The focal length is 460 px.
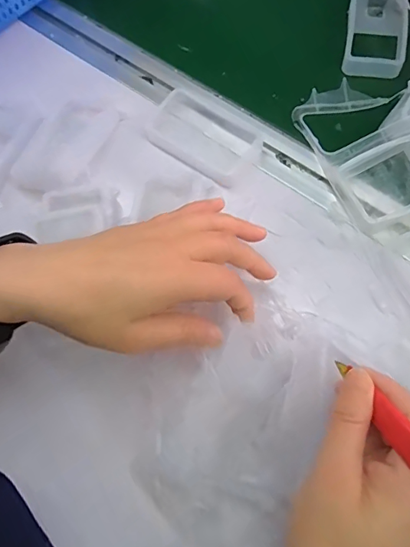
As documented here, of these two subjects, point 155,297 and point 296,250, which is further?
point 296,250

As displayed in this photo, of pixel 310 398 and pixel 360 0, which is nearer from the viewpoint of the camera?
pixel 310 398

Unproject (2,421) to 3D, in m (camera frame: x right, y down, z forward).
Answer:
(-0.132, 0.095, 0.324)

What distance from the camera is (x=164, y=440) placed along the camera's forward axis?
0.910 ft

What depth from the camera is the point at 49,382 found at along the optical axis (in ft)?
1.087

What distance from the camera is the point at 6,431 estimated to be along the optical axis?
324 mm

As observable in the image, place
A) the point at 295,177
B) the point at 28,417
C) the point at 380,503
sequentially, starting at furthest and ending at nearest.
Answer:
the point at 295,177
the point at 28,417
the point at 380,503

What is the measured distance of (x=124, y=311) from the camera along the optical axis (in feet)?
0.820

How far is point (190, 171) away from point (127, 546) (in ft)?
0.856

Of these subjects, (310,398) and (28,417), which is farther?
(28,417)

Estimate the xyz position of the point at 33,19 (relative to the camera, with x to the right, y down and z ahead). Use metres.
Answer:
(-0.181, -0.270, 0.465)

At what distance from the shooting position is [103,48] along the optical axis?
0.443 meters

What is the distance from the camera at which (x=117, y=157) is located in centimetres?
38.2

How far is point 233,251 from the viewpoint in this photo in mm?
285

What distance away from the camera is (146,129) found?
38.3 centimetres

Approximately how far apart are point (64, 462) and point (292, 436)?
149mm

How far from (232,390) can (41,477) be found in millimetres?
138

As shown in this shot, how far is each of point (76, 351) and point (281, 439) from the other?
0.151 meters

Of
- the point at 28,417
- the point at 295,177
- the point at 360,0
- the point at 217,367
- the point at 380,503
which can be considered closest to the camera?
the point at 380,503

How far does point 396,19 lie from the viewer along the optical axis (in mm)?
429

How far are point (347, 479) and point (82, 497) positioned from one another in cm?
17.0

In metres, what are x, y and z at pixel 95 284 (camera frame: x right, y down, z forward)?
(-0.057, 0.005, 0.244)

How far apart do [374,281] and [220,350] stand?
5.16 inches
